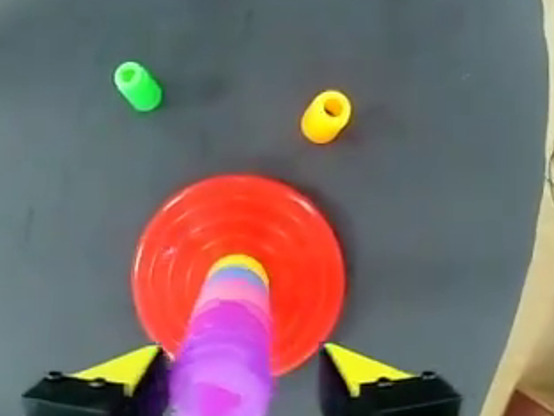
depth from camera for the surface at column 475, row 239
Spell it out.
Three hundred sixteen millimetres
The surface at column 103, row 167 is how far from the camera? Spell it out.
Three hundred three millimetres
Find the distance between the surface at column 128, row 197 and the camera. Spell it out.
Three hundred four millimetres
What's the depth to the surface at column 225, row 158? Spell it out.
Three hundred eight millimetres
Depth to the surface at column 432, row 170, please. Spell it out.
Three hundred sixteen millimetres
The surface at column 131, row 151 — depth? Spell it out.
Three hundred five millimetres
